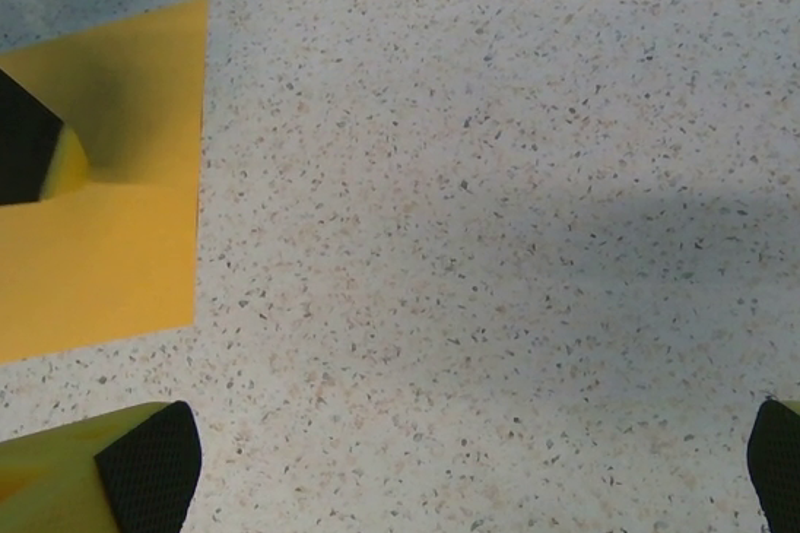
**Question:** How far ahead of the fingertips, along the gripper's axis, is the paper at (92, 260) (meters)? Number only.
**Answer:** 0.169

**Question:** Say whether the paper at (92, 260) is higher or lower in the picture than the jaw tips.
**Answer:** higher

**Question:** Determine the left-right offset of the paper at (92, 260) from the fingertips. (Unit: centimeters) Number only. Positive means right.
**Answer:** -18.2

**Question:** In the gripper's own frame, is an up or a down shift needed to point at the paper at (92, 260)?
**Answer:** down

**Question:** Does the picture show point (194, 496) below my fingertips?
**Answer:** yes

